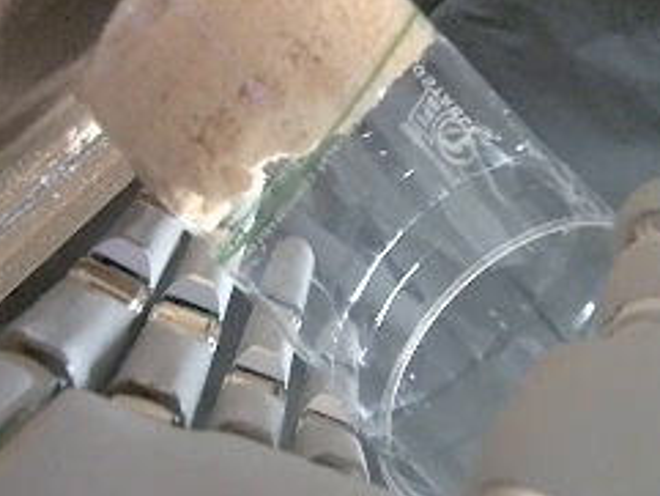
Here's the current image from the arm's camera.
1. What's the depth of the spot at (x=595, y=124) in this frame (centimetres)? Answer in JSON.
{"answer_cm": 68.3}
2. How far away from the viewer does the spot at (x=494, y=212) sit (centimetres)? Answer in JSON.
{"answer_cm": 10.7}
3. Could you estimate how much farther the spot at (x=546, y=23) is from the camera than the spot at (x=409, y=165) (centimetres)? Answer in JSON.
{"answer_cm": 55.9}
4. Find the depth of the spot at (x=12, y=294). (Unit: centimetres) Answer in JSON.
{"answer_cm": 50.4}
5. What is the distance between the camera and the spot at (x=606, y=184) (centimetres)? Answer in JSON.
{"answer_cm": 68.8}
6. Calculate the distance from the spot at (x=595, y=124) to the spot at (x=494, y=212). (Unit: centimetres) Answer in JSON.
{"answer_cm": 64.4}
